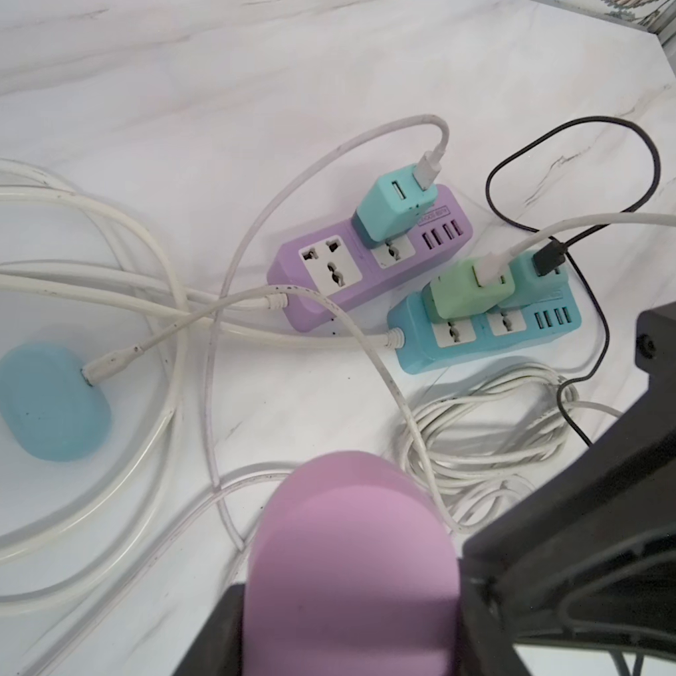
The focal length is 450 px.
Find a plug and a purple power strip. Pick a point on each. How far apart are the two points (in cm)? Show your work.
Plug: at (397, 202), depth ≈ 26.9 cm
Purple power strip: at (326, 262), depth ≈ 29.0 cm
Offset across the image ≈ 5.3 cm
Depth offset = 29.0 − 26.9 = 2.1 cm
Distance = √(offset across the image² + depth offset²) = √(5.3² + 2.1²) = 5.7 cm
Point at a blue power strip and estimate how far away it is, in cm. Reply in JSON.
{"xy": [450, 343], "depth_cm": 30.7}
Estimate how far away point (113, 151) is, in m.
0.291
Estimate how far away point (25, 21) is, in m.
0.295
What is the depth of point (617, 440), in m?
0.101
